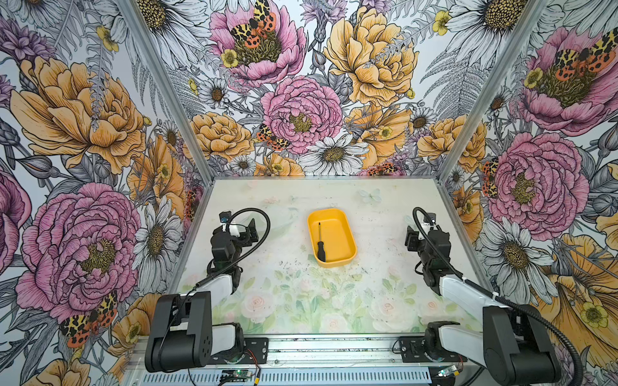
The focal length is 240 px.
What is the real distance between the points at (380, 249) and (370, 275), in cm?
12.6
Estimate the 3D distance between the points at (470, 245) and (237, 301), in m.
0.972
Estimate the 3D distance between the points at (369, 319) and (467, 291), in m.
0.368
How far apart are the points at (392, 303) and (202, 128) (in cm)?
103.1
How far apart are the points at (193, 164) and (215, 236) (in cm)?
58.9
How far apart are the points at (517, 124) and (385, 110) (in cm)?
44.9
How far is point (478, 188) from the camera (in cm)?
101.4
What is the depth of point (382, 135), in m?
1.096
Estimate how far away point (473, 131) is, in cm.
103.5
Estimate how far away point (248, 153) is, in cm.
116.6
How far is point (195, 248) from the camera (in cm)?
98.9
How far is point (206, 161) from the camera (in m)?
1.198
